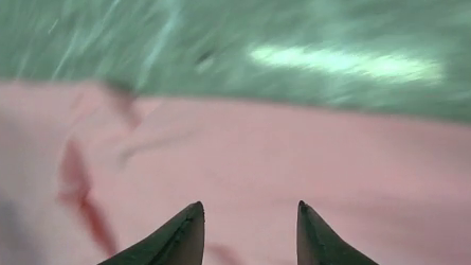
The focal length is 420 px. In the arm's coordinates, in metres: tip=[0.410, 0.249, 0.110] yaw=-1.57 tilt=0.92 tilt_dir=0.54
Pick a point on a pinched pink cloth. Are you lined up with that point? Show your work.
Pinched pink cloth: pixel (84, 165)
Going straight down, the gripper lands at: (352, 178)
Error right in the image ≈ -0.232 m
Error up in the image ≈ -0.009 m, ignoring height (the point only appears above the landing spot because of the viewpoint)
Image right, in the arm's axes = (cos(yaw), sin(yaw)) = (cos(-1.57), sin(-1.57)) = (0.001, -1.000)
Image up, in the arm's axes = (-sin(yaw), cos(yaw)) = (1.000, 0.001)
Move = error right × image right + error up × image up = -0.232 × (0.001, -1.000) + (-0.009) × (1.000, 0.001) = (-0.009, 0.232) m
New position = tip + move = (0.410, 0.249) + (-0.009, 0.232) = (0.401, 0.481) m
Distance to move = √((-0.009)² + 0.232²) = 0.232 m
Lined up (within 0.02 m)? 0.232 ≥ 0.02, so no
